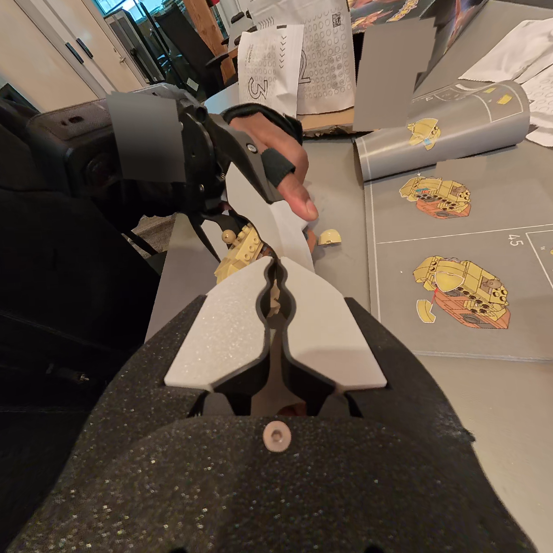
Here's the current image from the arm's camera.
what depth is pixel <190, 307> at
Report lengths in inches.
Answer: 3.5 inches
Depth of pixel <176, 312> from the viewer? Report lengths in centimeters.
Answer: 26.1 centimeters
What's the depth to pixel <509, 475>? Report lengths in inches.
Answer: 4.4 inches
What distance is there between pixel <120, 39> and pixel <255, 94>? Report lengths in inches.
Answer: 64.9 inches
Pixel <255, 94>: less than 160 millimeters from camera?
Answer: no
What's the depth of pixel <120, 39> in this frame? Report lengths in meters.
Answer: 1.323 meters
